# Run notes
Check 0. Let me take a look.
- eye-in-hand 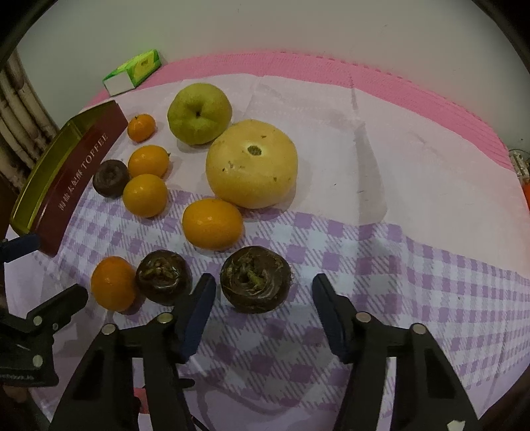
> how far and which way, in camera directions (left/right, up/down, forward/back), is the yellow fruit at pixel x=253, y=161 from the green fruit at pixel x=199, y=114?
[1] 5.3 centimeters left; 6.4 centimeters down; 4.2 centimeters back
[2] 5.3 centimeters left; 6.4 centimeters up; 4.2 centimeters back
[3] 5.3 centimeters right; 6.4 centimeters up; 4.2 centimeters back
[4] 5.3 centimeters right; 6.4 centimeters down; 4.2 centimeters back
4
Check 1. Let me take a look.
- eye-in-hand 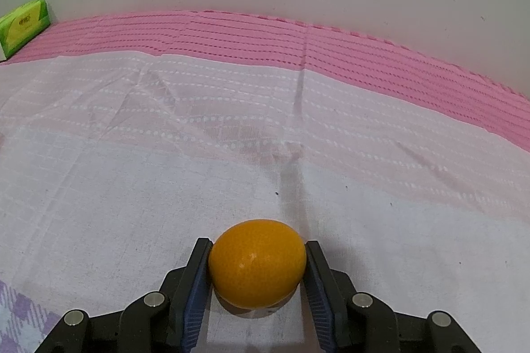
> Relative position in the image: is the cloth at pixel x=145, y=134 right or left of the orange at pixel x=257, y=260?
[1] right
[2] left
2
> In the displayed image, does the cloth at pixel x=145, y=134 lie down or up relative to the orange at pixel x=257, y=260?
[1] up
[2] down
1
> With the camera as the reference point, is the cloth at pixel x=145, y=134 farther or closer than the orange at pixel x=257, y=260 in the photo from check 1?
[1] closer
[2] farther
2
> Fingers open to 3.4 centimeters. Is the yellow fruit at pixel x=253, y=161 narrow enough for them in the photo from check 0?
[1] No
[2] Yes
1
